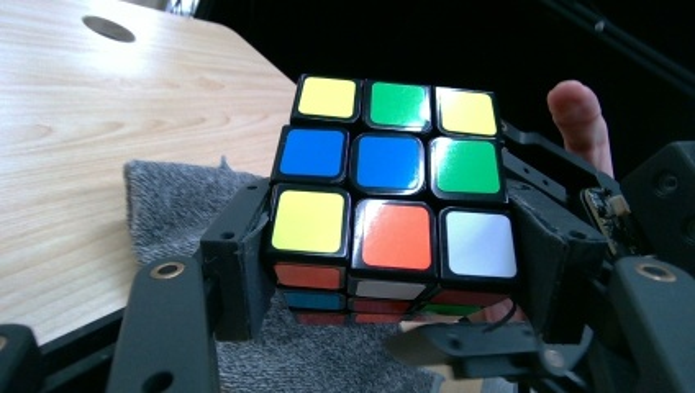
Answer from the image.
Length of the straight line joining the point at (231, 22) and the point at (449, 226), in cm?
Around 158.0 centimeters.

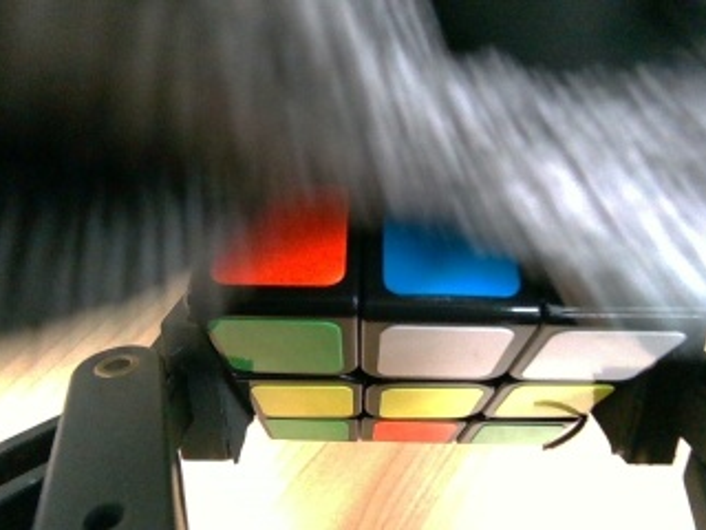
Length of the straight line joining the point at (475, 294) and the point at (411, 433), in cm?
Around 4.4 centimeters.

